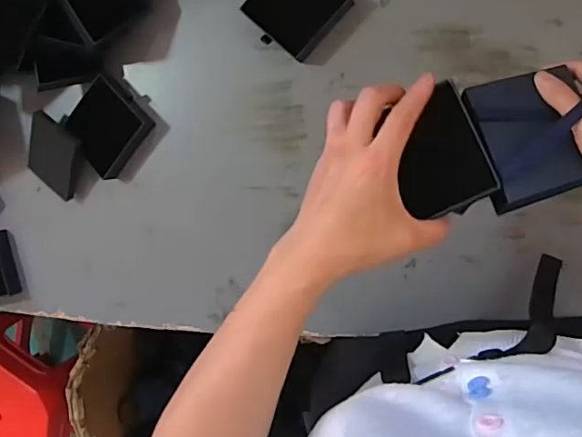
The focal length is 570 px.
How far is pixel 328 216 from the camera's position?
1.198ft

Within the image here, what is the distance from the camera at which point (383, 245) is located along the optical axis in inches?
14.26

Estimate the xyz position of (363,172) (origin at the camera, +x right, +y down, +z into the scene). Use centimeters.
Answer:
(4.7, -2.9, 36.1)

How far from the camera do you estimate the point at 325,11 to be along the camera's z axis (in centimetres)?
55.6

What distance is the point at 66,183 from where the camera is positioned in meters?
0.645

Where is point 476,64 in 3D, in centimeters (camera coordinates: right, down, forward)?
(19.2, -16.1, 55.1)

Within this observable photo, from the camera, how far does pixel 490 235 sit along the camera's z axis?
56.9cm

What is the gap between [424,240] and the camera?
0.373m

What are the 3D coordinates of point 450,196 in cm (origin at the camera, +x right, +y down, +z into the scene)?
(11.2, -1.5, 38.6)

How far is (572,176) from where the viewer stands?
36.7cm

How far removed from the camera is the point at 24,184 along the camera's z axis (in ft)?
2.271

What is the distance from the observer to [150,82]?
2.096ft
